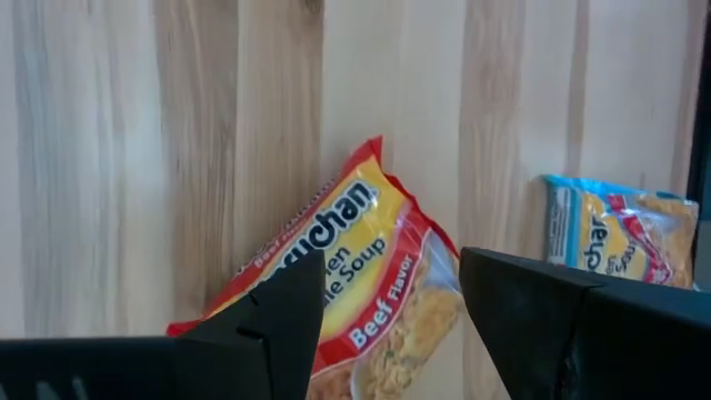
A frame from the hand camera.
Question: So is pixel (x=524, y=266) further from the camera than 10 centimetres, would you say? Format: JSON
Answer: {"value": false}

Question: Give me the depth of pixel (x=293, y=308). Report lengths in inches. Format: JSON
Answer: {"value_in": 2.8}

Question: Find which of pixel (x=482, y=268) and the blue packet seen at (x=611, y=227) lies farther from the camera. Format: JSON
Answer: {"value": "blue packet seen at (x=611, y=227)"}

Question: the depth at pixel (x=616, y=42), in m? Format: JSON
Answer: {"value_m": 0.265}

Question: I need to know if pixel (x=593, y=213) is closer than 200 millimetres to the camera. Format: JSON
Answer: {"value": false}

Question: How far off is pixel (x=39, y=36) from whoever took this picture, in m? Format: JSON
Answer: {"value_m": 0.150}

